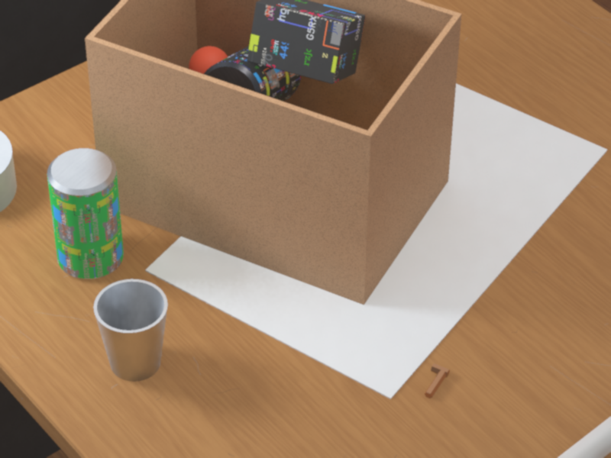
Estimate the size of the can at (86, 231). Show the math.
True size ≈ 13.2 cm
Endpoints: (79, 149), (91, 279)
Size in pixels = √((91 - 79)² + (279 - 149)²) = 131 px
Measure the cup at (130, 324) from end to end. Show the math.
True size ≈ 9.6 cm
Endpoints: (130, 279), (130, 381)
Size in pixels = 381 - 279 = 102 px
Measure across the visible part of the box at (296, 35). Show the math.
True size ≈ 10.6 cm
Endpoints: (252, 24), (358, 52)
Size in pixels = √((358 - 252)² + (52 - 24)²) = 110 px
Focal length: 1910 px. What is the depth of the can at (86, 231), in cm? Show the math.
Depth = focal length × true size / size in pixels = 1910 × 13.2 / 131 = 192.5 cm
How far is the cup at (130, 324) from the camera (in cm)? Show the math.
Depth = focal length × true size / size in pixels = 1910 × 9.6 / 102 = 179.8 cm
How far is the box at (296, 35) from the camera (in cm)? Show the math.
Depth = focal length × true size / size in pixels = 1910 × 10.6 / 110 = 184.1 cm
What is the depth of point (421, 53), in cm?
188.8
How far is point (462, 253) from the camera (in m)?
1.92
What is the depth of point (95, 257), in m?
1.87
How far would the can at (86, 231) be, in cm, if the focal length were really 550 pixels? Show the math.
Depth = focal length × true size / size in pixels = 550 × 13.2 / 131 = 55.4 cm
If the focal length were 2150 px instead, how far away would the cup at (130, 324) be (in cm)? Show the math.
Depth = focal length × true size / size in pixels = 2150 × 9.6 / 102 = 202.4 cm
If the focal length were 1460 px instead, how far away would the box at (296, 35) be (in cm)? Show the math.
Depth = focal length × true size / size in pixels = 1460 × 10.6 / 110 = 140.7 cm
